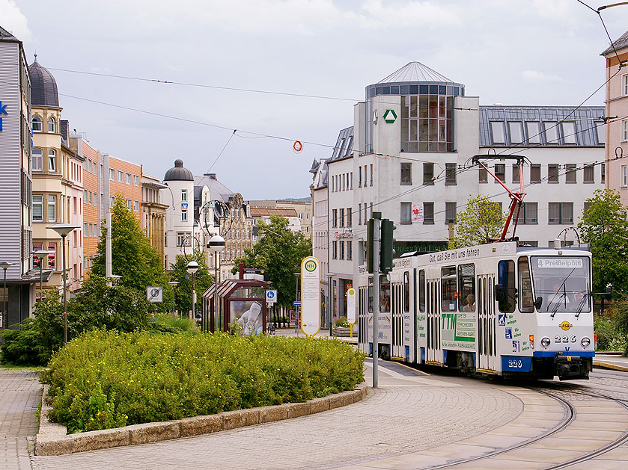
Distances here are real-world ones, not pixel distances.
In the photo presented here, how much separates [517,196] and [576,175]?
50.3 m

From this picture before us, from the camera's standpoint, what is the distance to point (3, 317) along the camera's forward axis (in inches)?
1682

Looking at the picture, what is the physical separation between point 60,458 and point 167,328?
18.3 metres

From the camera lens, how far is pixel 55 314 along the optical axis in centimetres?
2608

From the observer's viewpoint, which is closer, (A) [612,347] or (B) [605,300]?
(A) [612,347]

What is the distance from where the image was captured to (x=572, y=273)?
64.1ft

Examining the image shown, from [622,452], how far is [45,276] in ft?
135

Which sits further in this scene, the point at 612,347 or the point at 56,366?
the point at 612,347

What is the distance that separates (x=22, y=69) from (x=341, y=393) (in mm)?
34886

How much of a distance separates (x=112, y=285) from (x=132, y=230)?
3538 centimetres

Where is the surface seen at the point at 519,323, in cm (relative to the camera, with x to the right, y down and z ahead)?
(418, 179, 1934)

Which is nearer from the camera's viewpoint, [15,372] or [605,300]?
[15,372]

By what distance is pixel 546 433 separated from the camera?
484 inches

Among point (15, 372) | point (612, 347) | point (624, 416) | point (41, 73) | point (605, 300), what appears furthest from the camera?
point (41, 73)

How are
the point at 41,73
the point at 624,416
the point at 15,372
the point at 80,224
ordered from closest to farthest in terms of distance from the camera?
the point at 624,416, the point at 15,372, the point at 41,73, the point at 80,224

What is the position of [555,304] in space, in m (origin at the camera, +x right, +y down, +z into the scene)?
(4.87, 1.40, 19.21)

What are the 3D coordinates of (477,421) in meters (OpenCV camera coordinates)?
(2.28, 2.61, 13.30)

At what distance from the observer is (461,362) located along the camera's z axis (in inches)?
880

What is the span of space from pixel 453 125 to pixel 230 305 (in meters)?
39.5

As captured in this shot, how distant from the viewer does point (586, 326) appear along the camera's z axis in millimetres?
19233

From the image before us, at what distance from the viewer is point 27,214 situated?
4818cm

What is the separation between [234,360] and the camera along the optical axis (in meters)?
14.1

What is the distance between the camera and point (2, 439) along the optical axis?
11566 millimetres
